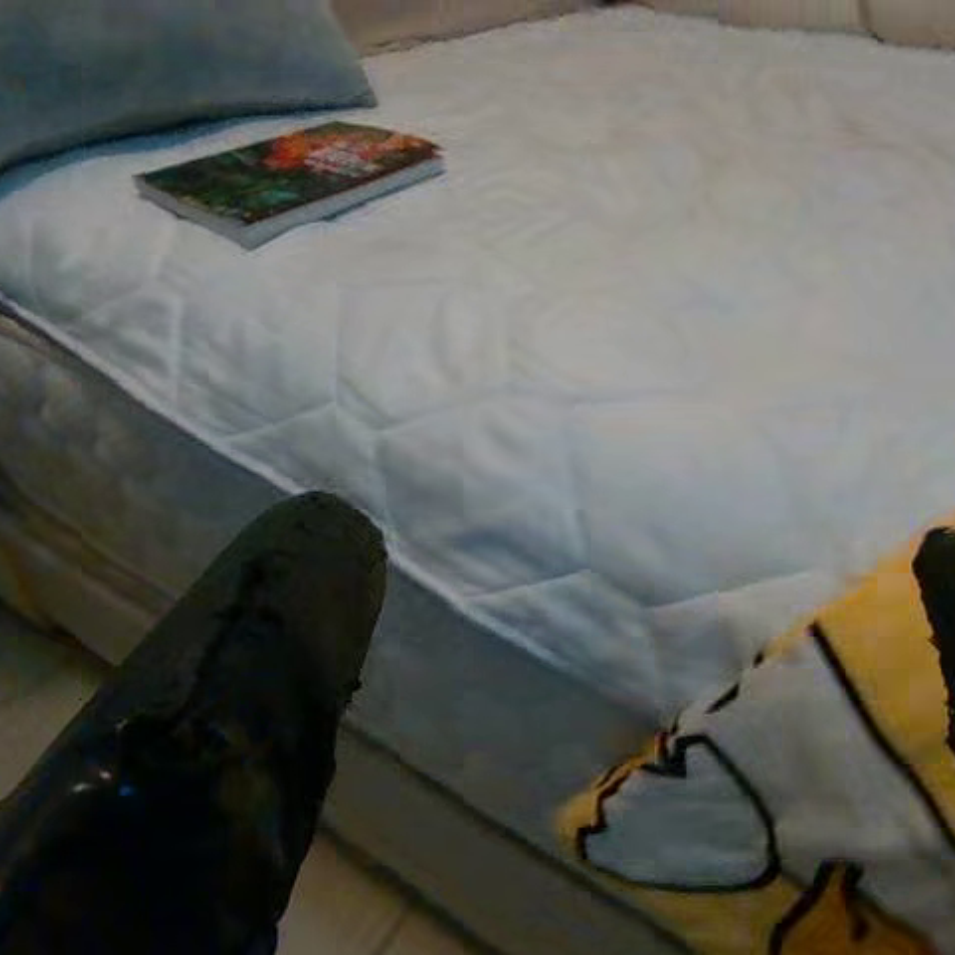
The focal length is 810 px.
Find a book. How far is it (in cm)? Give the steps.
Position in the image: (257, 190)
Edge pixels: (180, 215), (435, 145)
Apparent size = sqrt((435 - 180)^2 + (215 - 145)^2) = 264 px
Physical size: about 21.3 cm
Depth = focal length * physical size / apparent size = 810 * 21.3 / 264 = 65.4 cm
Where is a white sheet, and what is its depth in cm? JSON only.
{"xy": [713, 323], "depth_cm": 49.0}
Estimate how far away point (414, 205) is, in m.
0.619
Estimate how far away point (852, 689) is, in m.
0.324
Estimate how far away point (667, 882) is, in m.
0.381
